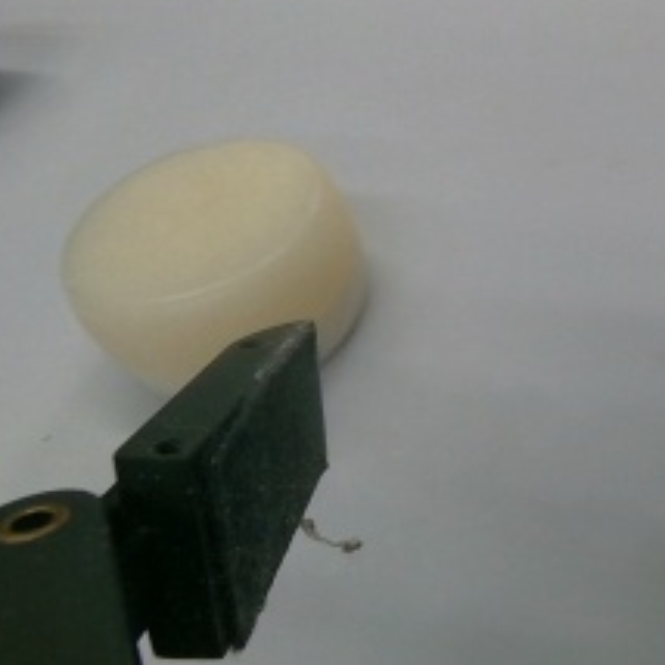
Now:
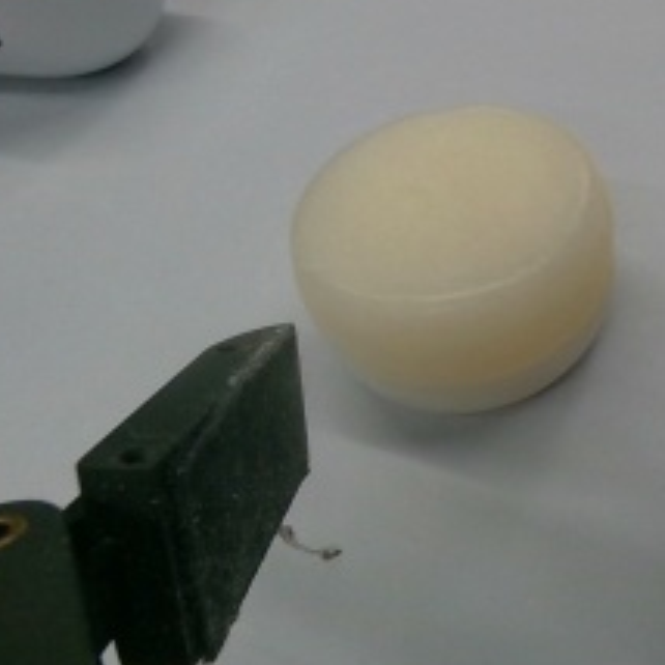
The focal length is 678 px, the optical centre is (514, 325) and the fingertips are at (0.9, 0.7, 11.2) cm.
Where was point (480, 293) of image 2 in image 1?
[210, 291]
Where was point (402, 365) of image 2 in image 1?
[154, 357]
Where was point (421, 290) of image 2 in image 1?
[161, 292]
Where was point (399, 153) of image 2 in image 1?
[160, 182]
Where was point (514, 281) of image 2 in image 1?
[241, 279]
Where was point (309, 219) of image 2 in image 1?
[78, 242]
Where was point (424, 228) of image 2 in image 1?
[171, 241]
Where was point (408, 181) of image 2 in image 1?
[164, 204]
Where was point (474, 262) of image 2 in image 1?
[208, 266]
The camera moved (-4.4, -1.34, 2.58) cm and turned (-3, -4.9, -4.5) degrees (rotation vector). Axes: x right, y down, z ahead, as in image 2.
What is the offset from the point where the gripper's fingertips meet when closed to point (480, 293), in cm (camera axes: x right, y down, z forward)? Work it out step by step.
In image 1: (210, 291)
Lens distortion: small
Corrected for the turn = (210, 291) rotated by (3, 4.9, 4.5) degrees = (281, 236)
Parallax in x = 281 - 480 = -199 px
Pixels from centre = 281 - 514 = -233 px
Depth = (focal length * move right - pixels from centre * move ahead) / parallax = (678 * (-4.4) - (-233) * 2.58) / (-199) = (-2983.2 - (-601.14)) / (-199) = -2382.06 / (-199) = 12.0 cm
Right of the camera = (x - centre x) * depth / focal length = (480 - 514) * 12.0 / 678 = -0.6 cm
Down from the camera = (y - centre y) * depth / focal length = (293 - 325) * 12.0 / 678 = -0.6 cm
Offset = (right, down, depth) - fingertips = (-0.6, -0.6, 12.0) - (0.9, 0.7, 11.2) = (-1.5, -1.3, 0.8) cm
Between the fingers? maybe
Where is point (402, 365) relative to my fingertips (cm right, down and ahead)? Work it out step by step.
In image 1: (154, 357)
Lens distortion: small
Corrected for the turn = (154, 357) rotated by (3, 4.9, 4.5) degrees = (225, 296)
Parallax in x = 225 - 402 = -177 px
Pixels from centre = 225 - 514 = -289 px
Depth = (focal length * move right - pixels from centre * move ahead) / parallax = (678 * (-4.4) - (-289) * 2.58) / (-177) = (-2983.2 - (-745.62)) / (-177) = -2237.58 / (-177) = 12.6 cm
Right of the camera = (x - centre x) * depth / focal length = (402 - 514) * 12.6 / 678 = -2.1 cm
Down from the camera = (y - centre y) * depth / focal length = (365 - 325) * 12.6 / 678 = 0.7 cm
Offset = (right, down, depth) - fingertips = (-2.1, 0.7, 12.6) - (0.9, 0.7, 11.2) = (-3.0, 0.0, 1.4) cm
Between the fingers? maybe
